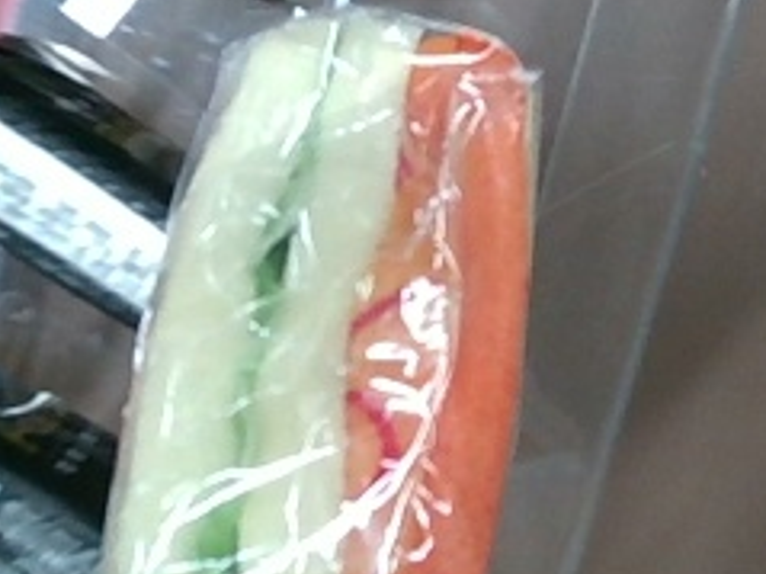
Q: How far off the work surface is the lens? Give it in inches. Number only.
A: 15.1
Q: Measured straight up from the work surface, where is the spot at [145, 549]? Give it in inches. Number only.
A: 10.5
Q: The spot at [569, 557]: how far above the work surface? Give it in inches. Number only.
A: 0.0
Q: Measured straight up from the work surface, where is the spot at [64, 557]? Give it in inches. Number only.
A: 5.6
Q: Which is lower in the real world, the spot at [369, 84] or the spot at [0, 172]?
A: spot at [0, 172]
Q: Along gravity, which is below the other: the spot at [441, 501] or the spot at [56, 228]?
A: spot at [56, 228]
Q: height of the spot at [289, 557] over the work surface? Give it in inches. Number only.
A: 10.5
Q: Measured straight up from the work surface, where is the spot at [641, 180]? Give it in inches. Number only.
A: 0.0
